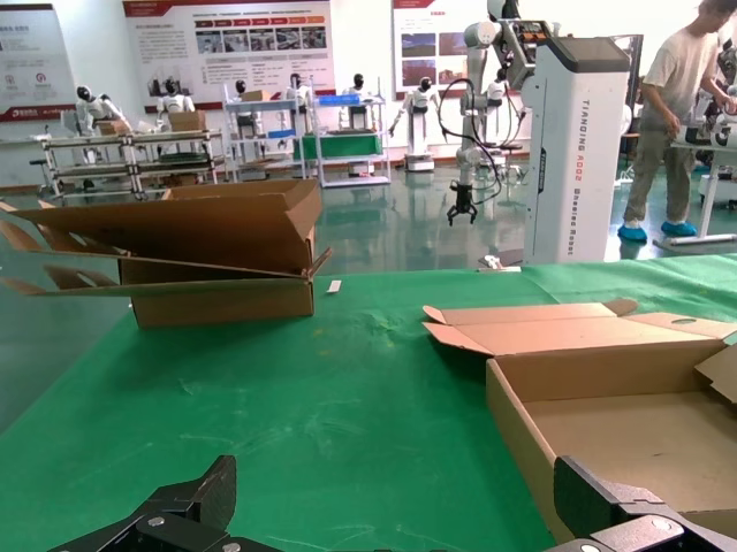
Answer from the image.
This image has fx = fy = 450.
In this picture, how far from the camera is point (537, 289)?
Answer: 0.71m or so.
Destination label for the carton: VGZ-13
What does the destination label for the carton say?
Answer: The destination label for the carton says VGZ-13.
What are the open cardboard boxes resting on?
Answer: A green-covered table
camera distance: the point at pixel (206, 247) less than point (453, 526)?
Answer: No.
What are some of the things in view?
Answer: Cardboard boxes, robots, shelves, wall posters, a person
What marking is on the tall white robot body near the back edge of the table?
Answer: It has lettering running down it that reads "TIANQING A002 Wheeled Robot".
